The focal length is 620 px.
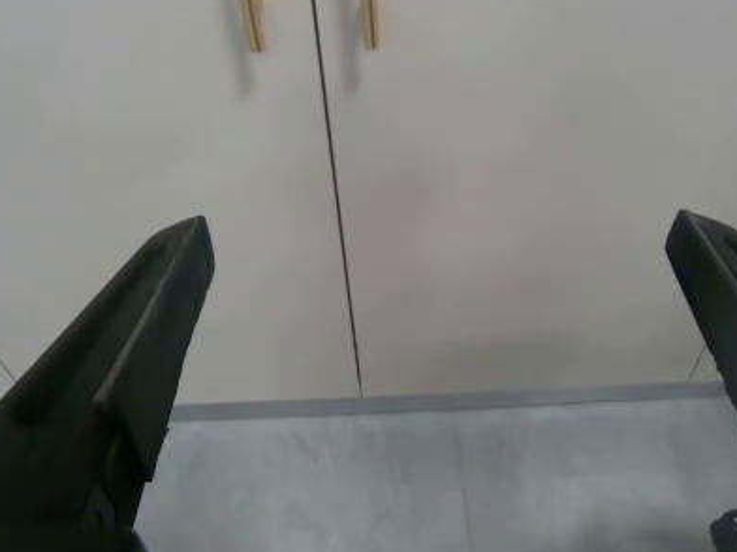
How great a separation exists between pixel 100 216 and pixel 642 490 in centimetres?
68.0

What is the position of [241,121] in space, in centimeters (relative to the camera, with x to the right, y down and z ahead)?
(-10.0, -12.1, 48.3)

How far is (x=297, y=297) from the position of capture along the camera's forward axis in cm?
61.9

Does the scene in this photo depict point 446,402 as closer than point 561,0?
No

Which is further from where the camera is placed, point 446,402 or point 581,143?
point 446,402

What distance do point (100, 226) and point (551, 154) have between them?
1.318 feet

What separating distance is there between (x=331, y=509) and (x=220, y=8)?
22.81 inches

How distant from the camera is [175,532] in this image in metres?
0.75

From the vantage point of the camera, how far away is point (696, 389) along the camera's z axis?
2.607 feet

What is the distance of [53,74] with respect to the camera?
0.46 metres

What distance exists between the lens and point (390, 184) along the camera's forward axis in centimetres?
52.5

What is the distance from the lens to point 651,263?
590 millimetres

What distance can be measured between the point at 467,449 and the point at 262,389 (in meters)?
0.28

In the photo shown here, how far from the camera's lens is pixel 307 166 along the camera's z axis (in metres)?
0.51

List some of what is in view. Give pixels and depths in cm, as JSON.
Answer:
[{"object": "double cabinet doors", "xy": [553, 141], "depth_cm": 49.5}]

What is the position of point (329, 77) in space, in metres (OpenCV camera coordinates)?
(-0.029, -0.149, 0.458)

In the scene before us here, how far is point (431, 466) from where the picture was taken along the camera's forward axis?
0.78 metres

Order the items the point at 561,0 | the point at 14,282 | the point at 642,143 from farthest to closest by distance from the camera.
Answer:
the point at 14,282 → the point at 642,143 → the point at 561,0
